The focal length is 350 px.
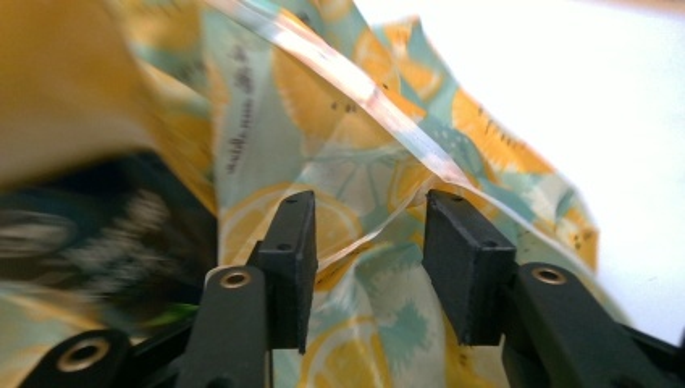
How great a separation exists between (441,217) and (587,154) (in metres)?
0.147

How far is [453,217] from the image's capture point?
0.086m

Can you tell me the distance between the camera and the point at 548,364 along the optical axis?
0.055 metres

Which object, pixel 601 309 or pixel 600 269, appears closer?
pixel 601 309

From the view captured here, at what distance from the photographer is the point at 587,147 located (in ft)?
0.620

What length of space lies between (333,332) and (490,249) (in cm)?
7.1

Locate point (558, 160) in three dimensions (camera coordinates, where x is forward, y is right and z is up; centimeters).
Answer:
(18.6, 11.6, 1.8)

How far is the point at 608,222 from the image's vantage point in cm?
16.7

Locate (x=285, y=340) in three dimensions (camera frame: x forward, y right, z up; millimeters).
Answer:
(75, -12, -31)

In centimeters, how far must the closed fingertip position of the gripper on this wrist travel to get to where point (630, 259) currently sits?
13.2

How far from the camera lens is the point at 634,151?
186 millimetres

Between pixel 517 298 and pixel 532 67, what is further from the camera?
pixel 532 67

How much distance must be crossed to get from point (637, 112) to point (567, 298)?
0.199 m

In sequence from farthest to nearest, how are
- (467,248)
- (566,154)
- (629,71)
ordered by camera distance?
1. (629,71)
2. (566,154)
3. (467,248)

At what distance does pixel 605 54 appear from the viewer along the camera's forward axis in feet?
0.738

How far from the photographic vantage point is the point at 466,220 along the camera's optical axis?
0.274 ft

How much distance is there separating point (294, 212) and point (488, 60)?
0.197 meters

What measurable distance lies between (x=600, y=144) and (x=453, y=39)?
11.3 centimetres

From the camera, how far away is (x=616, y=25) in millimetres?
241

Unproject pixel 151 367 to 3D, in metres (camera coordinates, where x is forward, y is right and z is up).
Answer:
(0.059, -0.032, -0.029)

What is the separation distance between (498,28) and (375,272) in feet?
0.667

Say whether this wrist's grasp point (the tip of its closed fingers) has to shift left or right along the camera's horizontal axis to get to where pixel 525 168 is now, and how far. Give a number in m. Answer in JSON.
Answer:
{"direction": "right", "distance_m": 0.084}

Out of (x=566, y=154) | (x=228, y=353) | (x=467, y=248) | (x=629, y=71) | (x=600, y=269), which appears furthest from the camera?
(x=629, y=71)

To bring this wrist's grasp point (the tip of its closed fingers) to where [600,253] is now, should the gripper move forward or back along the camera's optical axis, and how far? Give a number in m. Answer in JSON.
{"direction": "forward", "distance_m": 0.046}

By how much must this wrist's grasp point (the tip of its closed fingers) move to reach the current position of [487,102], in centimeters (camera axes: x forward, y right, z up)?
(9.5, 7.8, 6.3)

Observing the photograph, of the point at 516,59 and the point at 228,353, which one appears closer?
the point at 228,353

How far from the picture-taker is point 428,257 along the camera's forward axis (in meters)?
0.097
